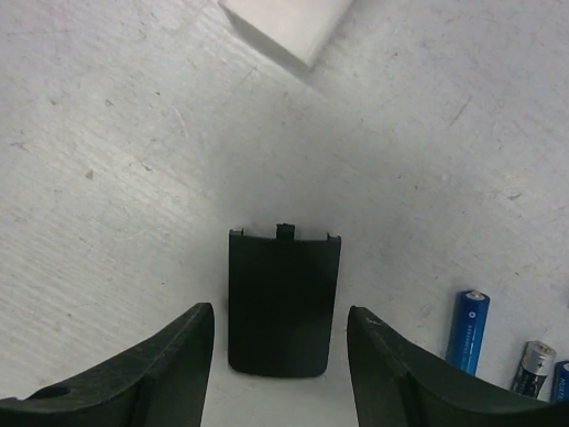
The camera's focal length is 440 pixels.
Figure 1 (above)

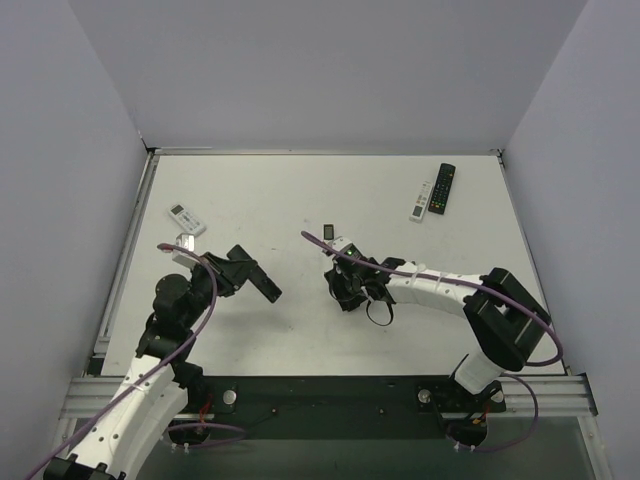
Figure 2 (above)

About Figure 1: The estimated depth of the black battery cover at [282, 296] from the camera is 13.6 cm.
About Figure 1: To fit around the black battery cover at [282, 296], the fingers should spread 3.6 cm.
